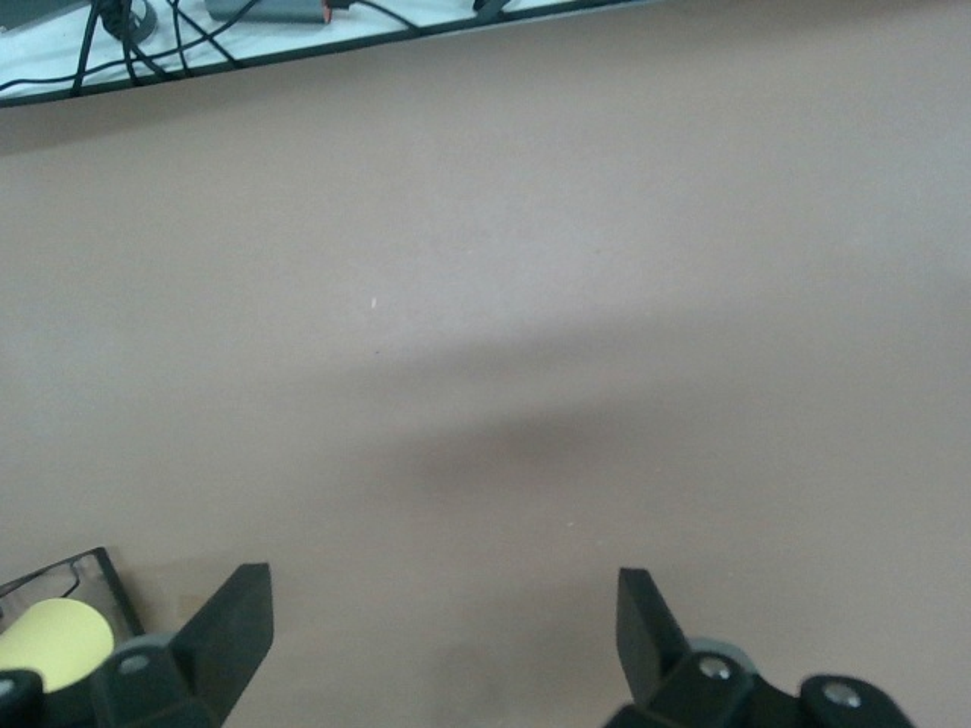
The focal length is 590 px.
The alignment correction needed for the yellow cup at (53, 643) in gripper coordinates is 30.8 centimetres left and 17.4 centimetres down.
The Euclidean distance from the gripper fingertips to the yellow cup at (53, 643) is 43.3 centimetres.
